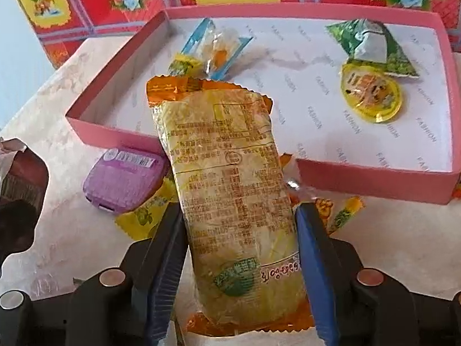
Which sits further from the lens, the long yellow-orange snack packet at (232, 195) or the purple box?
The purple box
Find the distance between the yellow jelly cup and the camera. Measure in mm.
221 mm
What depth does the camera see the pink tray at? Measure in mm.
172 mm
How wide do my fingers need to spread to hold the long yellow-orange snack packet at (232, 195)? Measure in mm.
37 mm
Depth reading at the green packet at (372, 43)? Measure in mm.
232 mm
